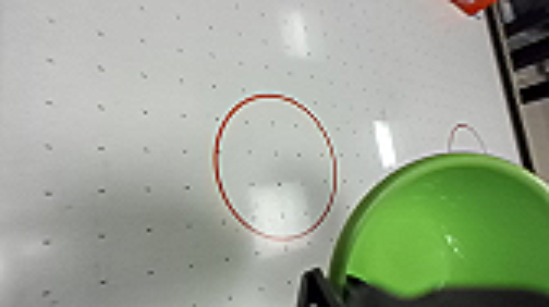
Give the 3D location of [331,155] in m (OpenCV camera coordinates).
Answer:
(0.055, 0.001, 0.283)

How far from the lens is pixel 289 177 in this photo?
0.25 m

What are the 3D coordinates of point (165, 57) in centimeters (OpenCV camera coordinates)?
(-7.9, -7.0, 21.5)

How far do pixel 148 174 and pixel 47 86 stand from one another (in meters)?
0.08

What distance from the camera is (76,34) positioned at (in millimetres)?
186

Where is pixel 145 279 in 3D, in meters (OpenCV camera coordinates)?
(-0.078, 0.076, 0.179)

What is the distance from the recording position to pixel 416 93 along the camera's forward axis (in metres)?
0.39

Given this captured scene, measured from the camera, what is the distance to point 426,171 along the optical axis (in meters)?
0.14

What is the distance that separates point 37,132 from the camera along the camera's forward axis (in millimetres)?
165

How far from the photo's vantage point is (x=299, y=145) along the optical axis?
0.868ft

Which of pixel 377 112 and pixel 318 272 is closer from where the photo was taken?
pixel 318 272

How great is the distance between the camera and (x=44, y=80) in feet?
0.56

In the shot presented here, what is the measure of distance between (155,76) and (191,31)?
5.1 centimetres

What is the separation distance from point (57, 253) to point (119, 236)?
3.0cm

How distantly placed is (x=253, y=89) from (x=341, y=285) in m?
0.17

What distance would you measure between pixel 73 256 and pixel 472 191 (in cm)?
22.5

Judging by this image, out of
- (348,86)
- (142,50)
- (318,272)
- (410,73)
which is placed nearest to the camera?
(318,272)

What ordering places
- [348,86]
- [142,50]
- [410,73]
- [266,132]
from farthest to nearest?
[410,73] > [348,86] > [266,132] > [142,50]

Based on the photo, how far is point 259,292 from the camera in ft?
0.71

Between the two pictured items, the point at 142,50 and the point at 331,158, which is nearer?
the point at 142,50

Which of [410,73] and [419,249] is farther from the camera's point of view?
[410,73]

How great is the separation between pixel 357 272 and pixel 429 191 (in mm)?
62

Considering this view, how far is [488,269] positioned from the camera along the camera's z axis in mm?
177
